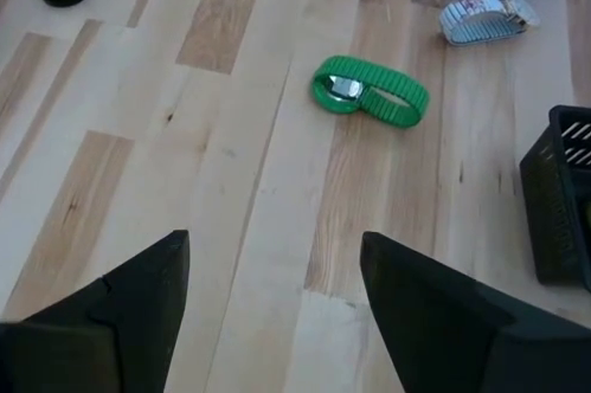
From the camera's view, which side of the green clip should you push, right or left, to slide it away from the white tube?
right
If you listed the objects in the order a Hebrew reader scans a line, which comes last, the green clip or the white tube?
the green clip
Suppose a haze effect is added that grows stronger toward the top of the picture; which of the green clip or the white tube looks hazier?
the white tube
